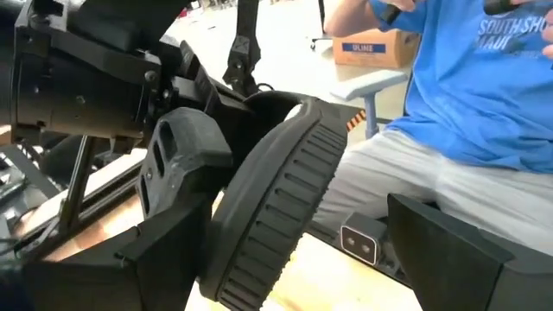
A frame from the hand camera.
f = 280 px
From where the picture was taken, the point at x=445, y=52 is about 56.4 cm away.
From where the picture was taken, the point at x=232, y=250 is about 8.6 cm away.
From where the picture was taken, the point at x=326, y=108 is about 11.3 cm away.
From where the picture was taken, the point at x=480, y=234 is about 7.1 cm away.
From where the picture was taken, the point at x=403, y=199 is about 9.6 cm away.
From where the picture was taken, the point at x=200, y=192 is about 10.5 cm away.
